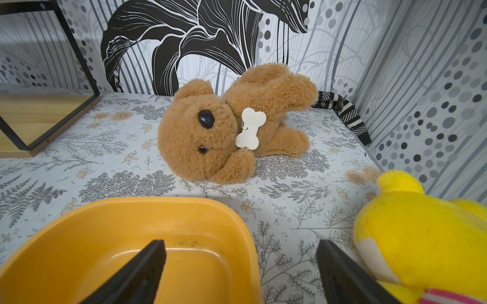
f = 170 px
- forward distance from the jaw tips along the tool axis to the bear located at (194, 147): 12.0 cm
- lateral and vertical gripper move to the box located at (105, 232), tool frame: 12.4 cm to the left and 4.2 cm down
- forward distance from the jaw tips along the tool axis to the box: 4.4 cm
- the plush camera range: 13.3 cm
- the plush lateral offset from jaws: 14.1 cm to the right
